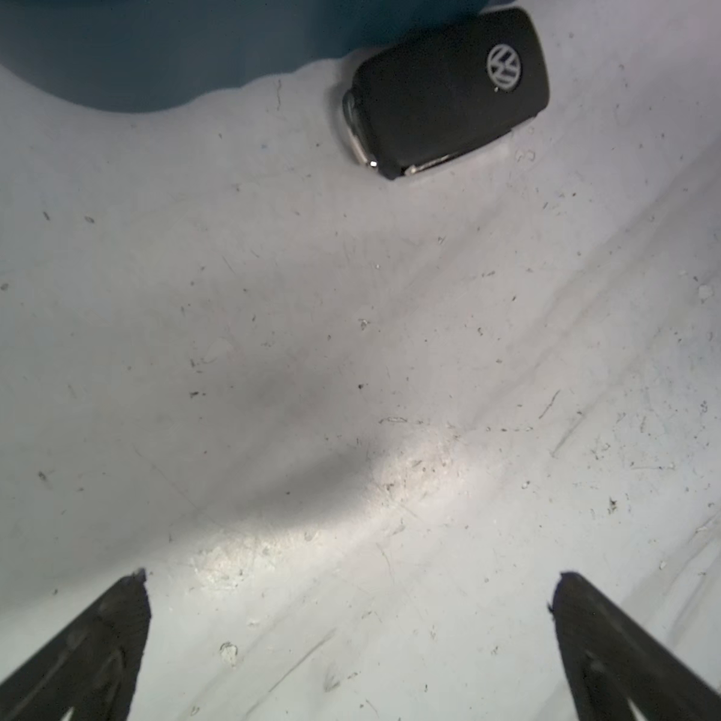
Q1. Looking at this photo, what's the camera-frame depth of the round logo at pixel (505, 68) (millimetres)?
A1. Roughly 122 mm.

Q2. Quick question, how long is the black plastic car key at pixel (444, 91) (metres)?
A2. Looks like 0.064 m.

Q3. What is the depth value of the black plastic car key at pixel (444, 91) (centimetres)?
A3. It's 11.7 cm away.

